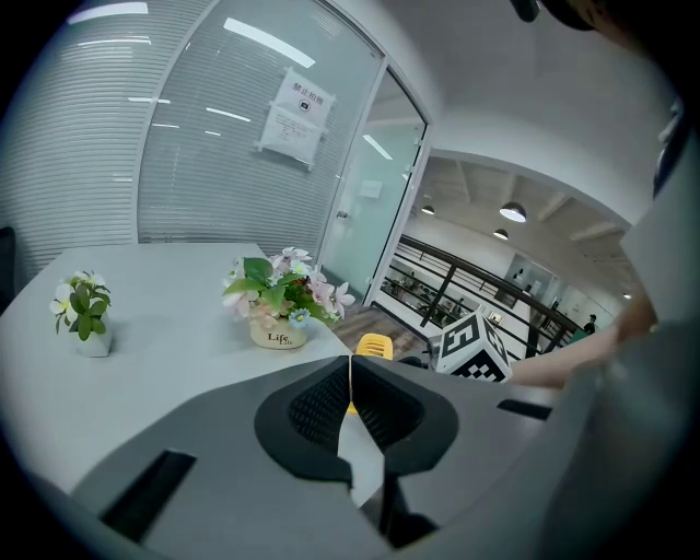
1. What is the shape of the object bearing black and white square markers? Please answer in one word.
Cube
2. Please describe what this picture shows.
The picture shows a wide-angle view past a dark gripper toward a pale table bearing two pots of flowers, with glass partitions and an open indoor space with a railing beyond.
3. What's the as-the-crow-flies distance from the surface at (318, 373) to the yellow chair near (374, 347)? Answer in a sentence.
From the surface at (318, 373) to the yellow chair near (374, 347) it is 0.137 m.
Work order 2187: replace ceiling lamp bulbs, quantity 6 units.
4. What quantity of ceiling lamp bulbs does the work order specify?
The work order specifies 6 units.
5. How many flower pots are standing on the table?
There are two flower pots on the table.
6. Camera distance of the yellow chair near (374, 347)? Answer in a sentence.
The distance between the camera and the yellow chair near (374, 347) comes out to 0.202 m.
